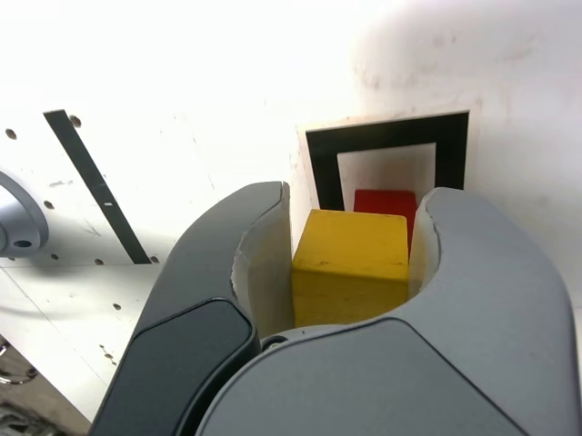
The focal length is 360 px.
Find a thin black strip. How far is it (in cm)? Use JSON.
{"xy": [57, 118], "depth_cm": 25.9}
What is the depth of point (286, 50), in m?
0.202
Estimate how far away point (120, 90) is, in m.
0.236
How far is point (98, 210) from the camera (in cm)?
30.6
